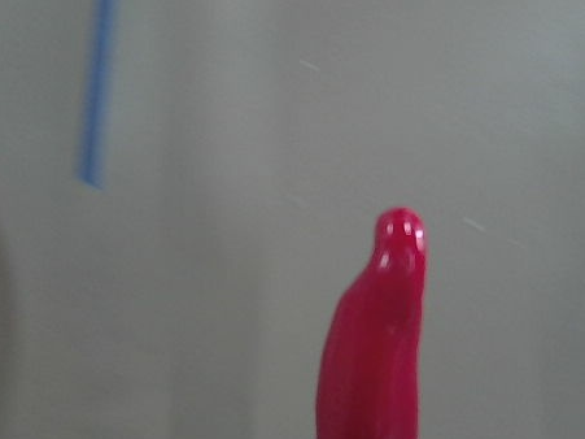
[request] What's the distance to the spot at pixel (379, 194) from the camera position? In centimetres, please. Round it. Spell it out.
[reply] twenty-eight centimetres
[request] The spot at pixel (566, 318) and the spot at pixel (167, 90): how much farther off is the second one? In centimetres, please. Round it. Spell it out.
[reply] five centimetres
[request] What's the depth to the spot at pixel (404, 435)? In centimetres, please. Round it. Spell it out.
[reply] thirteen centimetres
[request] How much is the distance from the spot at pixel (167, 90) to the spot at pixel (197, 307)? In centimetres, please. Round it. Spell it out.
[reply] eleven centimetres
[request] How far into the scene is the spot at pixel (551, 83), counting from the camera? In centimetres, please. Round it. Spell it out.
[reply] twenty-nine centimetres
